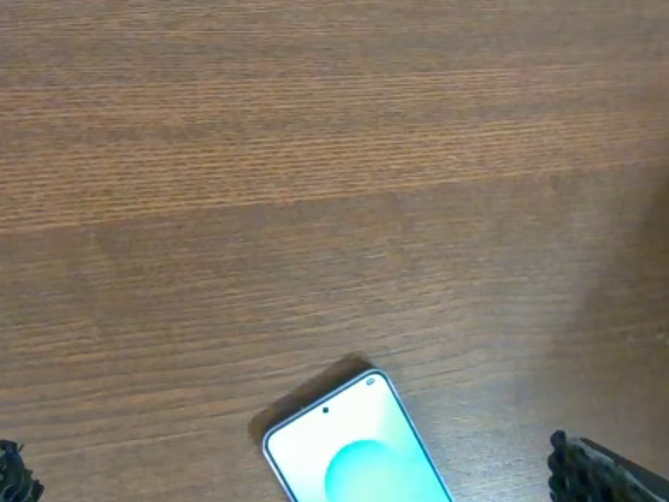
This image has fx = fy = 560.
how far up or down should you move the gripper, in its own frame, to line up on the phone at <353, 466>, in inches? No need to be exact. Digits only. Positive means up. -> -5
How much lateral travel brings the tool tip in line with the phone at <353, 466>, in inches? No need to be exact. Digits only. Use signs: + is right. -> 1
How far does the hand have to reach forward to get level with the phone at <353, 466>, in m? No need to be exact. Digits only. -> 0.13
